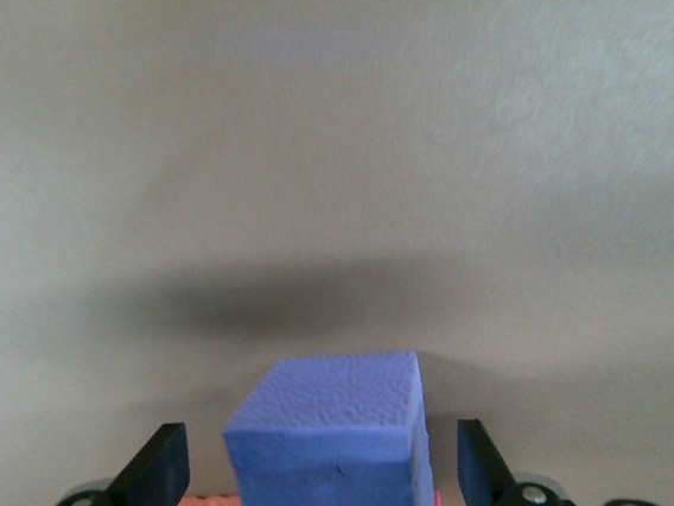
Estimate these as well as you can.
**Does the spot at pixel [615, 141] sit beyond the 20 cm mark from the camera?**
nope

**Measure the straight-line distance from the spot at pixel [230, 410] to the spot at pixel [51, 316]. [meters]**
0.096 m

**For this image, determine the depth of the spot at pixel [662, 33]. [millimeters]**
152 mm

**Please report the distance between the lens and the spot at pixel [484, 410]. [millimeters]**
182 mm

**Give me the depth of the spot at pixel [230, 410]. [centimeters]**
20.6 cm

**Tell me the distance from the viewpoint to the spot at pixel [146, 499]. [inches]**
4.7 in

